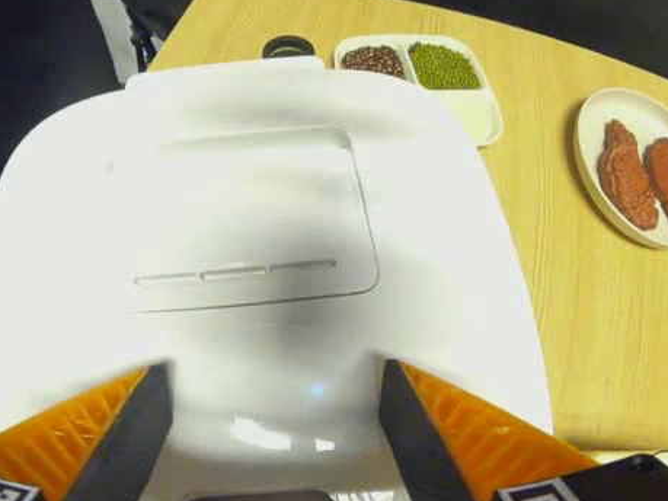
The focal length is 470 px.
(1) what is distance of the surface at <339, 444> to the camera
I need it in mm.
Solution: The depth is 161 mm.
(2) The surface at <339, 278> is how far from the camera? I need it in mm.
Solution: That's 185 mm.
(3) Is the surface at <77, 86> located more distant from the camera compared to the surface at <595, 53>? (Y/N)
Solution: Y
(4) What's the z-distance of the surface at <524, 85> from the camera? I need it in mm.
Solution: 465 mm from the camera.
